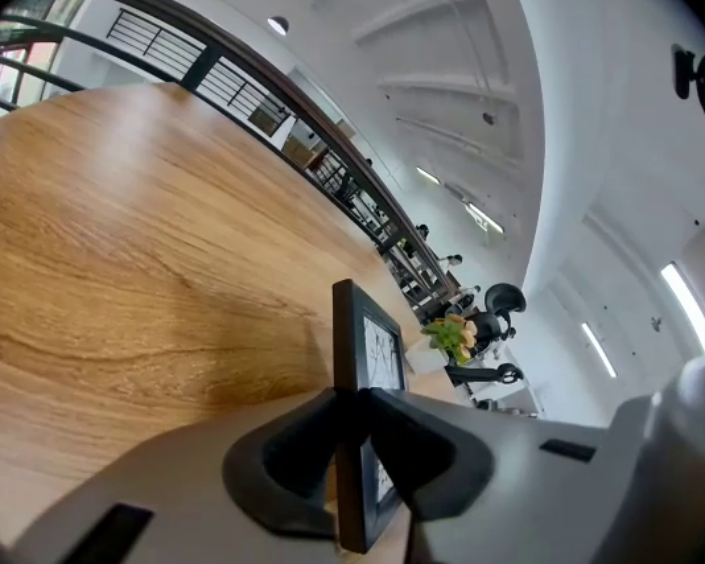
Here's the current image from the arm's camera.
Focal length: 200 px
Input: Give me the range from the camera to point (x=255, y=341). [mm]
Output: 145 millimeters
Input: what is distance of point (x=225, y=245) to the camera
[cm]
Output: 18.1 centimeters
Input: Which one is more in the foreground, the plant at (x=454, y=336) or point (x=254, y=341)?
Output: point (x=254, y=341)
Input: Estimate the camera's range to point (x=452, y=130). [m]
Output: 3.518 meters
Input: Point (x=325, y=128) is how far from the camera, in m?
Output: 0.666 meters
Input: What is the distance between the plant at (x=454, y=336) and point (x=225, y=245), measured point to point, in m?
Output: 0.381 meters
